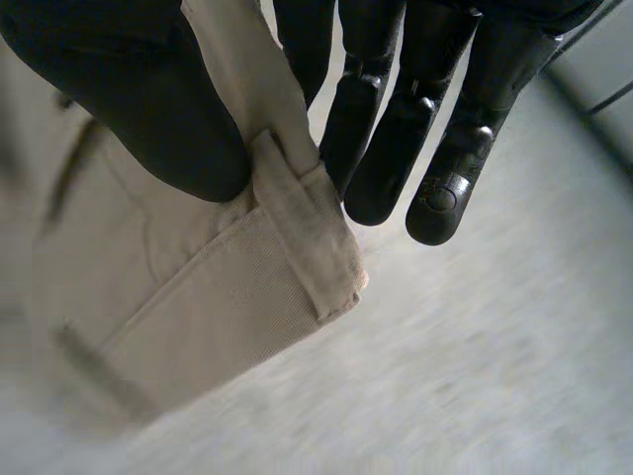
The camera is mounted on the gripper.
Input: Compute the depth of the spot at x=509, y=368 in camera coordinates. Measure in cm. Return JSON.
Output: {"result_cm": 67.8}
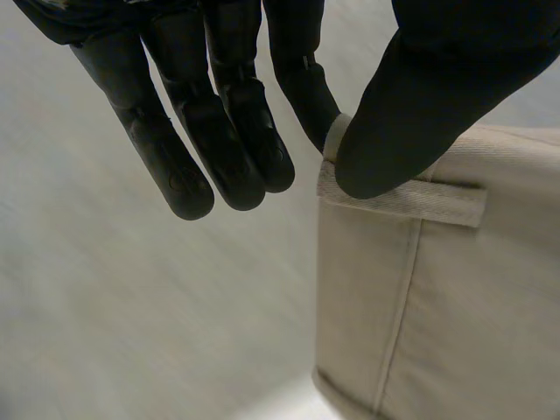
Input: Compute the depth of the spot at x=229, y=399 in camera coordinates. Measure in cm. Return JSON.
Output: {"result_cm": 53.7}
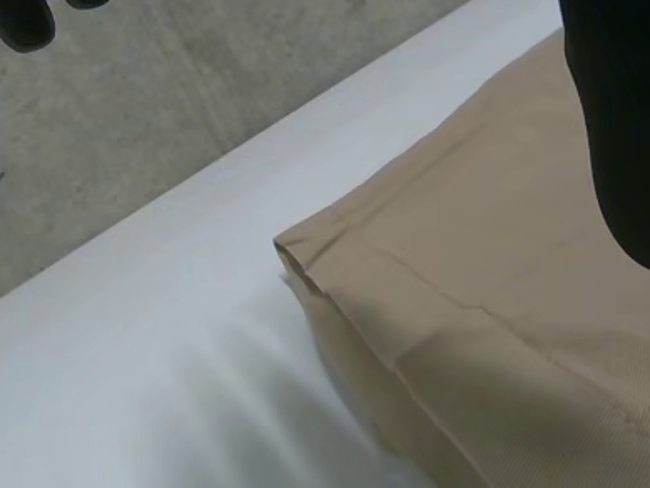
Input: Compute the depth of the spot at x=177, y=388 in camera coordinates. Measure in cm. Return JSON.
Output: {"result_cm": 31.7}
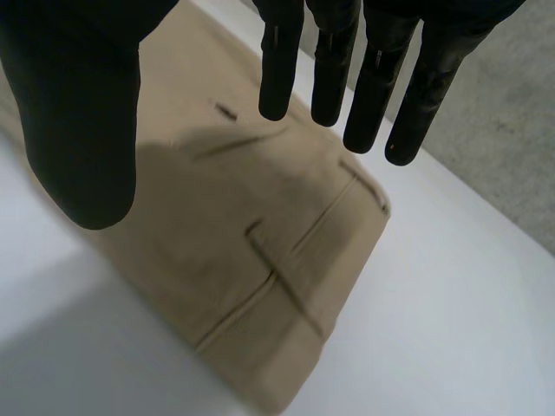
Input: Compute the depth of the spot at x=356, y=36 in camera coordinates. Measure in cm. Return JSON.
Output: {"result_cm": 62.5}
